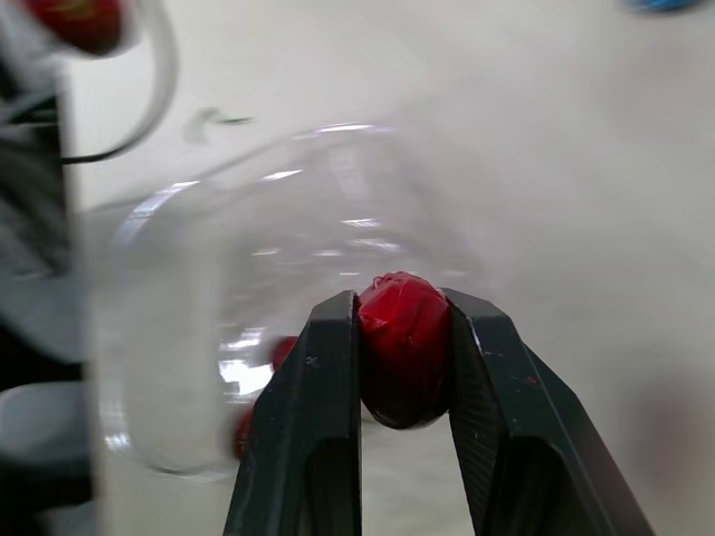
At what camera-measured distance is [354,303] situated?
8.4 cm

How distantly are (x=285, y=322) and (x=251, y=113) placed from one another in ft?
0.661

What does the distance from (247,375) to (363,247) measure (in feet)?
0.331

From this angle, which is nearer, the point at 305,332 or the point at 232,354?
the point at 305,332

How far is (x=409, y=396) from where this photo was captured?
0.258 ft

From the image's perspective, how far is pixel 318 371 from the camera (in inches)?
2.58

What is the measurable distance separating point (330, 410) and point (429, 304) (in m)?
0.031

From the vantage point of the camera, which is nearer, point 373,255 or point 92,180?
point 373,255

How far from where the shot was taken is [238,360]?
249 mm

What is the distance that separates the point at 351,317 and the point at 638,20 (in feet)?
1.286

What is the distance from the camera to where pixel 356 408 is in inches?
2.45

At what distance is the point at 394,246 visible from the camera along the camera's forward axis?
10.46 inches

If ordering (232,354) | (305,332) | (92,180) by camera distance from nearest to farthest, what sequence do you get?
(305,332), (232,354), (92,180)

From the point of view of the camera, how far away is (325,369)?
66 millimetres

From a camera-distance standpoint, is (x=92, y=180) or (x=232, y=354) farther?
(x=92, y=180)

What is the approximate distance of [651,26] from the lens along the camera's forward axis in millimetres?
328

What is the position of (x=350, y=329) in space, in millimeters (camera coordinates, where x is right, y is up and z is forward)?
(-1, -10, 73)

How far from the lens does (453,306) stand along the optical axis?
0.084 m

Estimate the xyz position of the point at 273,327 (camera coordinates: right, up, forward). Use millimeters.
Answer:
(-49, -34, 255)

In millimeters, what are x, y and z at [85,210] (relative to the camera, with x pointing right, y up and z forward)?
(-223, 48, 356)

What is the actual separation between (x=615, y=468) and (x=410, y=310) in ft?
0.126

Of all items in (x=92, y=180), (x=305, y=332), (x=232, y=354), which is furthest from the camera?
(x=92, y=180)
